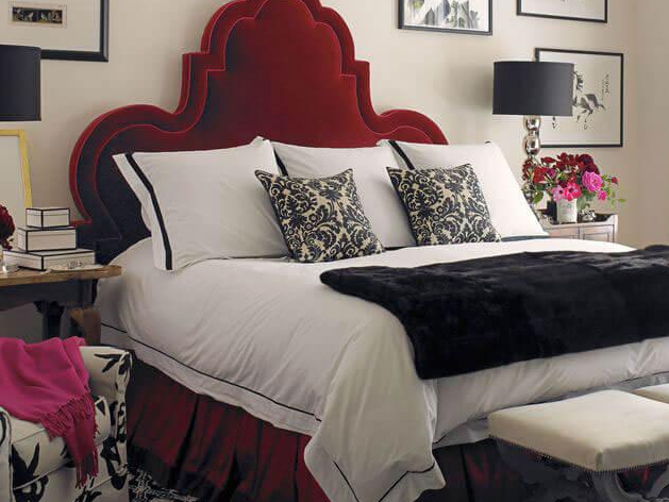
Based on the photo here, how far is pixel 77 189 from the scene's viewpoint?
13.4ft

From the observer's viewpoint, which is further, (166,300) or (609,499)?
(166,300)

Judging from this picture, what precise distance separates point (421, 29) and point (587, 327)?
8.88 ft

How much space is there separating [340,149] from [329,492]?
204 centimetres

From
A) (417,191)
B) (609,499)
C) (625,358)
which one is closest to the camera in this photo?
(609,499)

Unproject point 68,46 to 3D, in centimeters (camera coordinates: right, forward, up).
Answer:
(-114, 412, 88)

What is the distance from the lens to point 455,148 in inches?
178

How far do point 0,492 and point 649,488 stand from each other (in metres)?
1.63

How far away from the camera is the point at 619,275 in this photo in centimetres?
299

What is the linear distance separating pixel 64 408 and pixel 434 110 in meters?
3.16

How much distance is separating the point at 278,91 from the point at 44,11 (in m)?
1.10

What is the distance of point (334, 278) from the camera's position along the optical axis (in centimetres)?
279

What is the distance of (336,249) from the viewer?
359 centimetres

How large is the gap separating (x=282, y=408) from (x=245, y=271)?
24.0 inches

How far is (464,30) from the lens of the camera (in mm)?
5207

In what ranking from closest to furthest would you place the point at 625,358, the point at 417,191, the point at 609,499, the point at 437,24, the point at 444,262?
the point at 609,499 < the point at 625,358 < the point at 444,262 < the point at 417,191 < the point at 437,24

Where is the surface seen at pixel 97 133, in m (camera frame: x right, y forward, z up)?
(-1.02, 4.13, 0.50)

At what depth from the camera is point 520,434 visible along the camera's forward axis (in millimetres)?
2454

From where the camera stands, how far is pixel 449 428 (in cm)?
257

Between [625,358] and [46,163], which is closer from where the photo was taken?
[625,358]

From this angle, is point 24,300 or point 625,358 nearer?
point 625,358

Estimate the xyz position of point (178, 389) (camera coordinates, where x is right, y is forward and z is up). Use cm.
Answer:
(-56, 345, -50)

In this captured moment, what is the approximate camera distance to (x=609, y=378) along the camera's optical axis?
9.34ft
